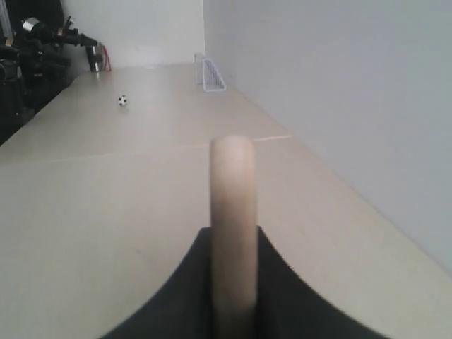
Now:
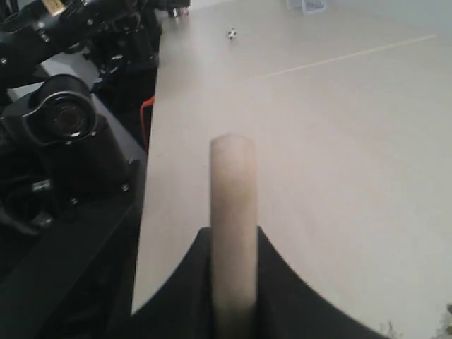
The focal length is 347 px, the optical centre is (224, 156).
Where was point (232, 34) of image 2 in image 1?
[121, 101]
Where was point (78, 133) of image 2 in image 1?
out of view
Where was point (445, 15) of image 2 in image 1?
[297, 118]
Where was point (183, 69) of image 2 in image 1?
[47, 131]
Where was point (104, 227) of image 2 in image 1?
out of view
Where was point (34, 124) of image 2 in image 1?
out of view
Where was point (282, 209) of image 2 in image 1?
out of view
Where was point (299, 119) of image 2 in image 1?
[99, 212]
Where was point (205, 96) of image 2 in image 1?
[36, 167]
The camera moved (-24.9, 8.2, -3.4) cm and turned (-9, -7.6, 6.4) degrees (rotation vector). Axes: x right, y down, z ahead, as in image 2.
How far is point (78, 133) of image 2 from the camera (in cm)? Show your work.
Same point in image 1: out of view, so can't triangulate
Estimated depth ≈ 41.4 cm
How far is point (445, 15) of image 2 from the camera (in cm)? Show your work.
Same point in image 1: (297, 118)
Lens distortion: small
Corrected for the turn = (297, 118) rotated by (9, 7.6, -6.4) degrees = (342, 48)
Parallax in x = 342 - 445 = -103 px
Pixels from centre = 342 - 224 = 118 px
Depth = (focal length * move right - pixels from centre * move ahead) / parallax = (347 * (-24.9) - 118 * (-3.4)) / (-103) = (-8640.3 - (-401.2)) / (-103) = -8239.1 / (-103) = 80.0 cm
